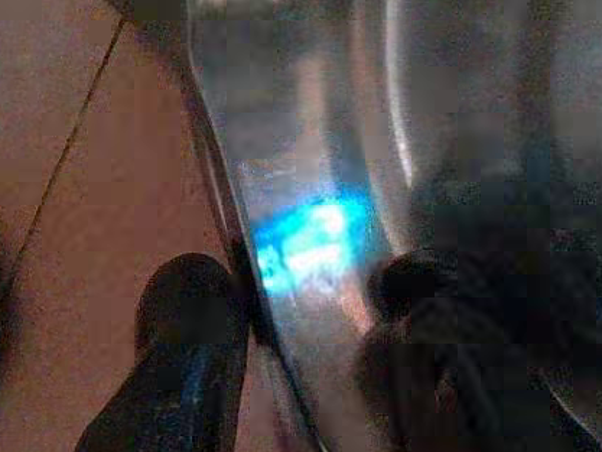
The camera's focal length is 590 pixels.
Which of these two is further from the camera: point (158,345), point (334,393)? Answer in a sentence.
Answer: Between point (334,393) and point (158,345), the one that lies farther from the camera is point (334,393).
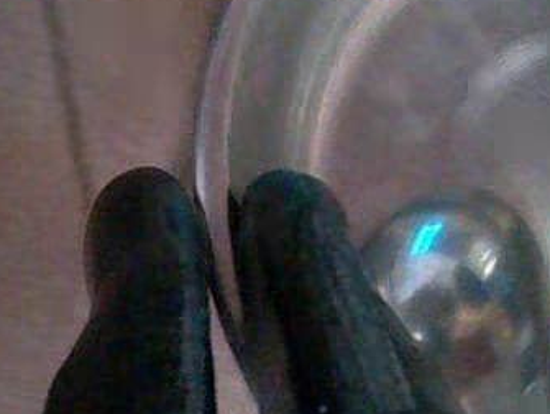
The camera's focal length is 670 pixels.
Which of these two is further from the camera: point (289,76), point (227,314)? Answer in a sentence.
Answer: Between point (227,314) and point (289,76), the one that lies farther from the camera is point (289,76).
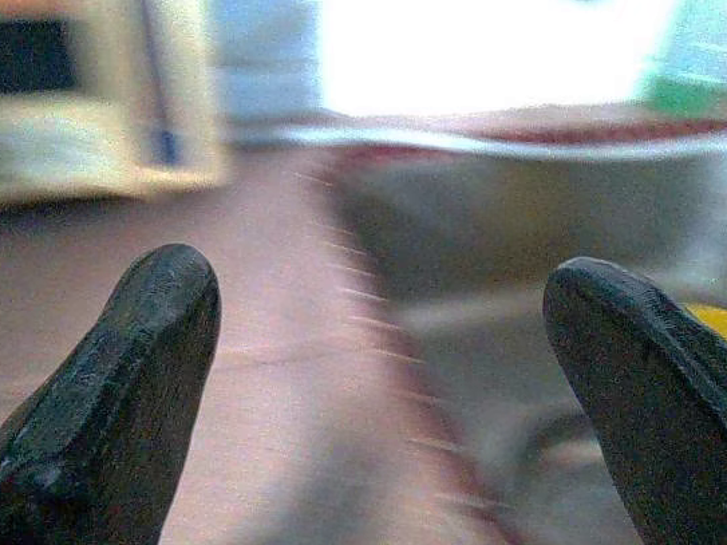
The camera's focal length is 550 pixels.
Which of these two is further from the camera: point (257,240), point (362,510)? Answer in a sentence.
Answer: Between point (362,510) and point (257,240), the one that lies farther from the camera is point (257,240).
